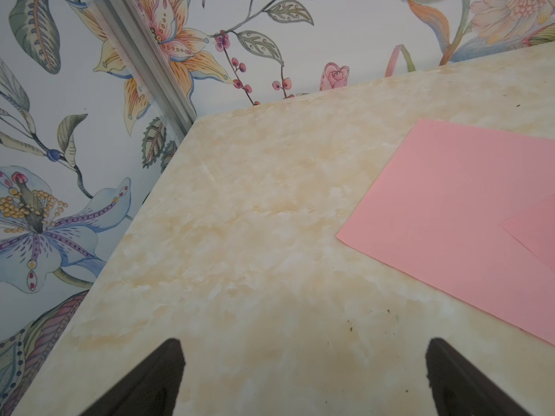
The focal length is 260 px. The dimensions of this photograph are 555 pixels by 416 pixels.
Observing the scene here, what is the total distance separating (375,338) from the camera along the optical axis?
0.527 ft

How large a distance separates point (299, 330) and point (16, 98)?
13.63 inches

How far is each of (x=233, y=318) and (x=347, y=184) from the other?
0.521 ft

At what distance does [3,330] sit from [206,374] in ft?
0.68

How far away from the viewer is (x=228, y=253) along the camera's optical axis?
9.84 inches

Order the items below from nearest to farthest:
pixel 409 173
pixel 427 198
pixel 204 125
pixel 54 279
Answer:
1. pixel 427 198
2. pixel 409 173
3. pixel 54 279
4. pixel 204 125

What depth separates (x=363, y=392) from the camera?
0.14 meters

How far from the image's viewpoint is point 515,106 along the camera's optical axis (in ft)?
0.84

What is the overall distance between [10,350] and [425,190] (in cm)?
40.0

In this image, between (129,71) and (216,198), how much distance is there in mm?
258

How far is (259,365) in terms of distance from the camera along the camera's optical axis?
17.5 centimetres

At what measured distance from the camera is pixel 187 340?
0.20 meters

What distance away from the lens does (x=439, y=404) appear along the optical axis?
8.1 cm

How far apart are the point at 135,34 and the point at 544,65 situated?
0.56 m

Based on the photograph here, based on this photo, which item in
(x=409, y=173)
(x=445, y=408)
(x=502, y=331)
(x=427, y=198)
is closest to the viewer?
(x=445, y=408)

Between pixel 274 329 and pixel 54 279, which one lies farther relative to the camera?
pixel 54 279

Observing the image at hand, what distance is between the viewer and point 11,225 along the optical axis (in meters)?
0.27

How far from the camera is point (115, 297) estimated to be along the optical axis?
0.847 ft

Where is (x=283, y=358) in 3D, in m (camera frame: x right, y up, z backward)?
(0.005, -0.095, -0.173)

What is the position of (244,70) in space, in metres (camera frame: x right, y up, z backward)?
(-0.050, 0.208, -0.423)

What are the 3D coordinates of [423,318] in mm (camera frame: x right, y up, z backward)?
(96, -69, -158)

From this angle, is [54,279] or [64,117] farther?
[64,117]

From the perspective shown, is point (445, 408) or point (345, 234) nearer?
point (445, 408)
